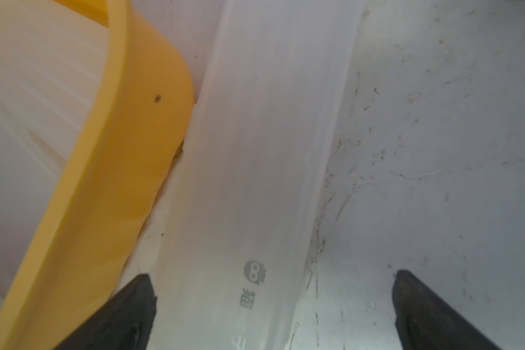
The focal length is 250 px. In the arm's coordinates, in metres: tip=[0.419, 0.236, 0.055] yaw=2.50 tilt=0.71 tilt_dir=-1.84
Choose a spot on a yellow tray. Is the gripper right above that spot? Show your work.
Yellow tray: pixel (131, 138)
Going straight down, the gripper lands at: (293, 262)
Gap right in the image ≈ -0.058 m
Gap up in the image ≈ 0.055 m
Image right, in the arm's axes = (cos(yaw), sin(yaw)) = (cos(2.50), sin(2.50)) = (-0.801, 0.598)
Image up, in the arm's axes = (-sin(yaw), cos(yaw)) = (-0.598, -0.801)
Move = gap right × image right + gap up × image up = -0.058 × (-0.801, 0.598) + 0.055 × (-0.598, -0.801) = (0.014, -0.079) m
Goal = tip + move = (0.419, 0.236) + (0.014, -0.079) = (0.433, 0.157) m
Distance to move = √(0.014² + (-0.079)²) = 0.080 m
Lined up (within 0.02 m)? 0.080 ≥ 0.02, so no
